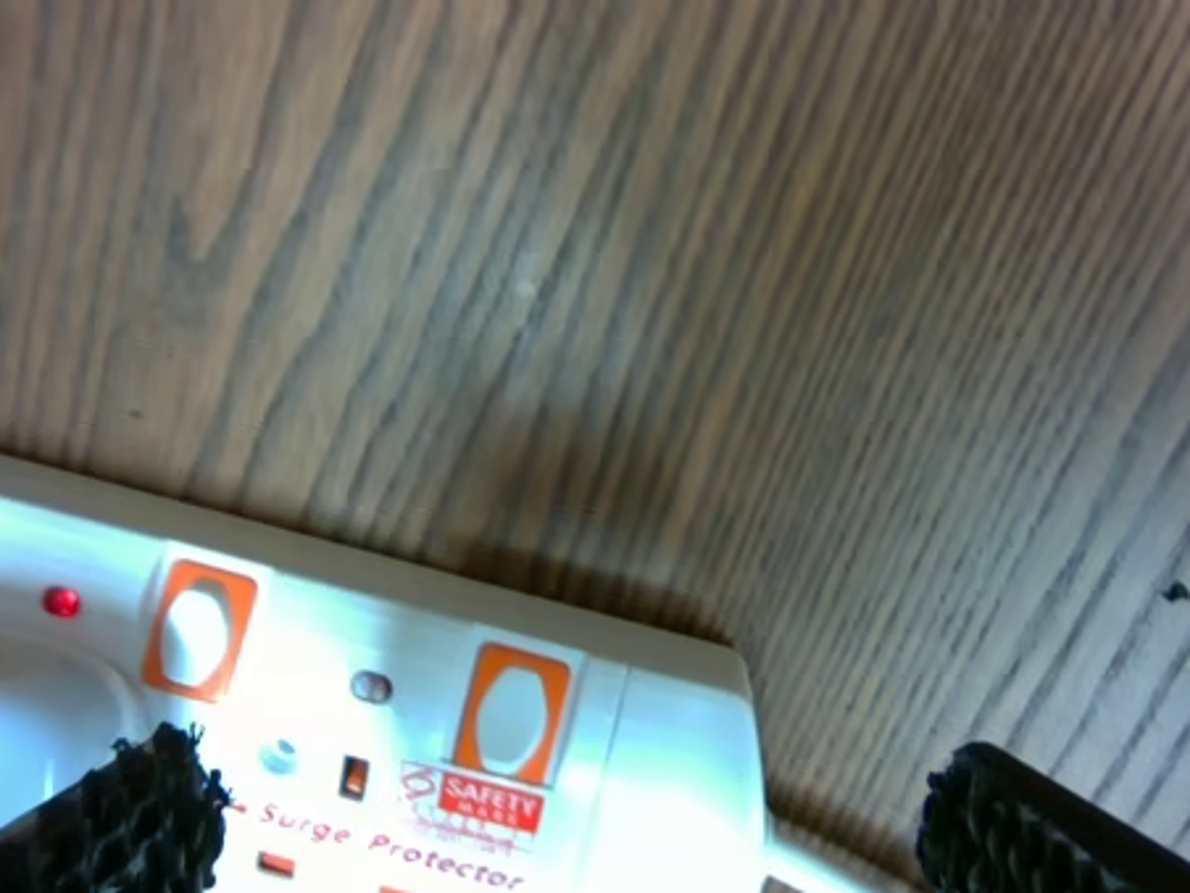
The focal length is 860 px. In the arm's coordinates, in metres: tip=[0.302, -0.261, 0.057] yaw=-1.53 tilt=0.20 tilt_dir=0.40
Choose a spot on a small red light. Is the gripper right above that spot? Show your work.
Small red light: pixel (59, 596)
Spot straight below the gripper: (618, 577)
Error right in the image ≈ -0.093 m
Error up in the image ≈ 0.002 m
Image right, in the arm's axes = (cos(yaw), sin(yaw)) = (cos(-1.53), sin(-1.53)) = (0.041, -0.999)
Image up, in the arm's axes = (-sin(yaw), cos(yaw)) = (0.999, 0.041)
Move = error right × image right + error up × image up = -0.093 × (0.041, -0.999) + 0.002 × (0.999, 0.041) = (-0.002, 0.093) m
Goal = tip + move = (0.302, -0.261) + (-0.002, 0.093) = (0.300, -0.168) m
Distance to move = √((-0.002)² + 0.093²) = 0.093 m
Lined up (within 0.02 m)? 0.093 ≥ 0.02, so no
